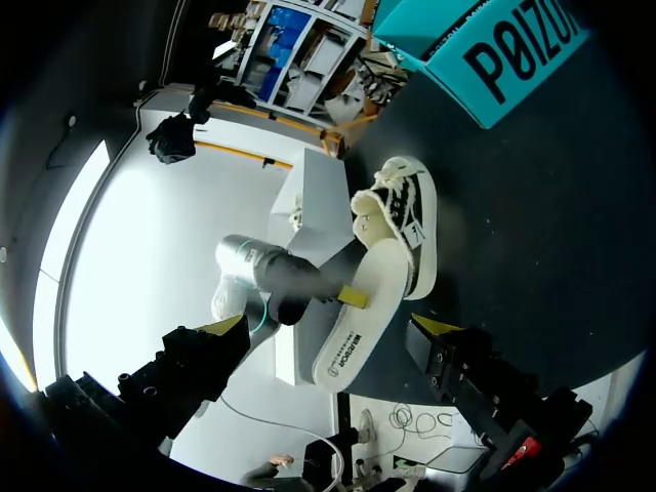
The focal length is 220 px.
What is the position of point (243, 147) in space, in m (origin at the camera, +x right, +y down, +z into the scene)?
(-0.959, -1.081, 2.115)

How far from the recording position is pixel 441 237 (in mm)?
304

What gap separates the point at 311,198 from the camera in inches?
20.33

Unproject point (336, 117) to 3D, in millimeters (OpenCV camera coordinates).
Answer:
(90, -1529, 2302)

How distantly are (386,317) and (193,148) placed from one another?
5.059ft

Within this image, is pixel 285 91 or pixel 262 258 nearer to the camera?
pixel 262 258

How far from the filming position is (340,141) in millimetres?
2276

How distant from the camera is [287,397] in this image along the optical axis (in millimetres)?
1358

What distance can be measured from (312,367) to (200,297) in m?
1.187

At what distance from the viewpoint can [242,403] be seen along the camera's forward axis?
1178 mm

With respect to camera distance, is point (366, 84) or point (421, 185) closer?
point (421, 185)

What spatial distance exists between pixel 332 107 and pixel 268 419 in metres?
3.196

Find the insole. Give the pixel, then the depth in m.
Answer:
[359, 332], 0.277 m

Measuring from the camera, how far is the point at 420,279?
28.8 cm

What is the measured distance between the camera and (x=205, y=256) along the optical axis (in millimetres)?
1509

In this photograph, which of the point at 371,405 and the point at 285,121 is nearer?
the point at 371,405

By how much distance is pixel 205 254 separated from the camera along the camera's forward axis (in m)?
1.513

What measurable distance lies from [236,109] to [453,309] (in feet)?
7.432
